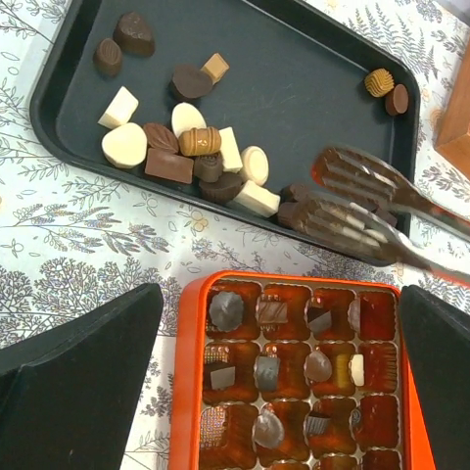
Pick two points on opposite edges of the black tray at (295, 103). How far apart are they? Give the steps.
Physical span ≈ 34.2 cm
Edges: (57, 40), (415, 159)
Span in pixels = √((415 - 57)² + (159 - 40)²) = 377 px
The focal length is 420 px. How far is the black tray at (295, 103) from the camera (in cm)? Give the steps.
Depth = focal length × physical span / span in pixels = 420 × 34.2 / 377 = 38.1 cm
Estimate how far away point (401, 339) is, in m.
0.362
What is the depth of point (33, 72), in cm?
30.8
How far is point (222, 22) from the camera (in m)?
0.394
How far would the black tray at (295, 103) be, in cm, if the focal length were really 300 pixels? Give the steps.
Depth = focal length × physical span / span in pixels = 300 × 34.2 / 377 = 27.2 cm
